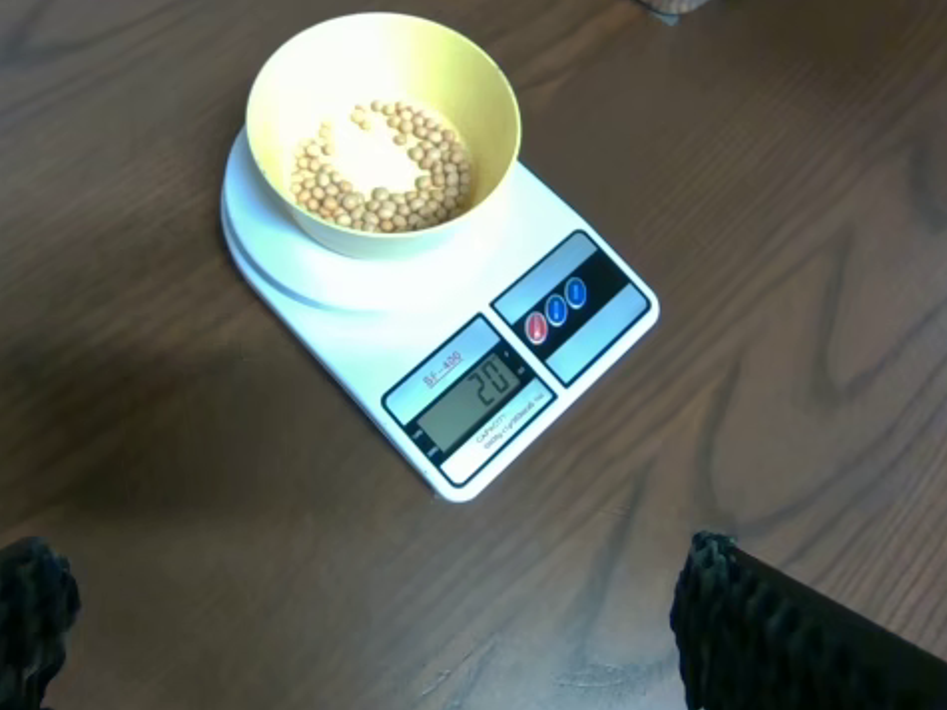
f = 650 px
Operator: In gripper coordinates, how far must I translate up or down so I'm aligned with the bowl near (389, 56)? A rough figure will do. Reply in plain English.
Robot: The gripper's vertical error to the bowl near (389, 56), expressed in its own frame, is 63 mm up.
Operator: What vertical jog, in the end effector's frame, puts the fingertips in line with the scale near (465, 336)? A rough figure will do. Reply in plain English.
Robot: The up/down move of the end effector in its own frame that lines it up with the scale near (465, 336) is 58 mm down.
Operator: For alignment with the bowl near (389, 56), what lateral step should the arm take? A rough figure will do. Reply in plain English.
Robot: The lateral offset of the bowl from the gripper fingertips is 4 mm to the right.
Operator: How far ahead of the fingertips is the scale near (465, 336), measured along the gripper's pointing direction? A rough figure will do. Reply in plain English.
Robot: Depth-wise, along the approach, the scale lies in front of the fingers by 214 mm.
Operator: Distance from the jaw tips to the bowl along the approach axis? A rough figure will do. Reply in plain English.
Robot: Along where the gripper points, the separation between its tips and the bowl is 270 mm.
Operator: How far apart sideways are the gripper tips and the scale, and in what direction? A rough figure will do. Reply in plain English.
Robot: The left/right displacement of the scale relative to the tool tip is 41 mm to the right.
